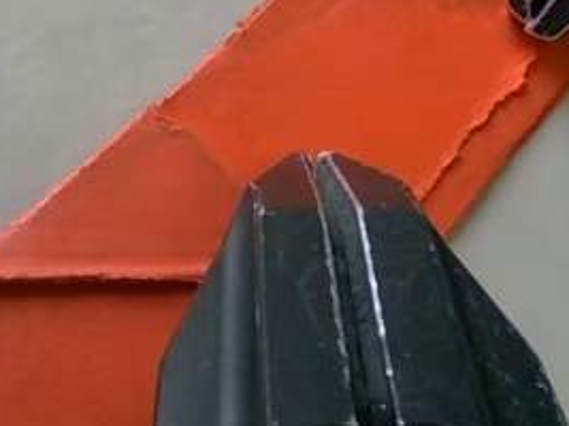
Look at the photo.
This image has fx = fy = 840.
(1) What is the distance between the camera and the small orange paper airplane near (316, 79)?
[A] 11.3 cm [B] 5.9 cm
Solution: [A] 11.3 cm
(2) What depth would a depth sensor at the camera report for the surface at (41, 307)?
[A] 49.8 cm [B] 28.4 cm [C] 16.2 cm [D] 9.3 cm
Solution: [D] 9.3 cm
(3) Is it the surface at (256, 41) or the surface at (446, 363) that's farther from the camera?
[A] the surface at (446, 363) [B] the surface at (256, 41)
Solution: [B] the surface at (256, 41)
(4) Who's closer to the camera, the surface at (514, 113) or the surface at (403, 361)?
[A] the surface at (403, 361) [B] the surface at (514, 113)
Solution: [A] the surface at (403, 361)
